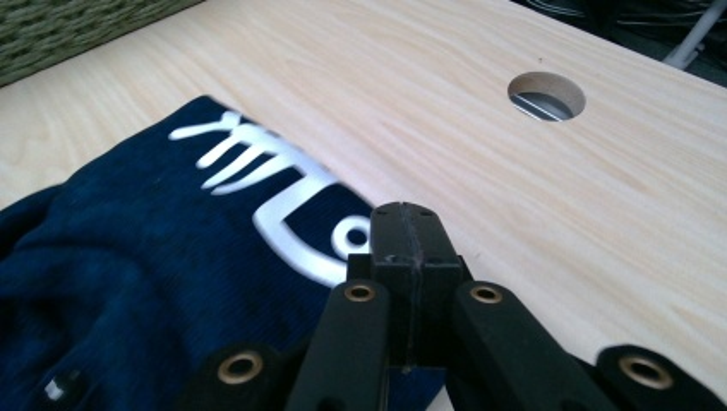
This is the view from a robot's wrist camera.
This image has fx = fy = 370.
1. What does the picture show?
A black gripper is over a dark blue cloth with a white design, on a pale wood-grain table with a round hole and a greenish woven object at the edge.
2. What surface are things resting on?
A light wood-grain tabletop
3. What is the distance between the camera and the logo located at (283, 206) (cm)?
About 16.3cm.
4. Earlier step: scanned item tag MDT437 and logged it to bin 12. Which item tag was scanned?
The scanned item tag was MDT437.
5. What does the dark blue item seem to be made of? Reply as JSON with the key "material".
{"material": "fabric"}
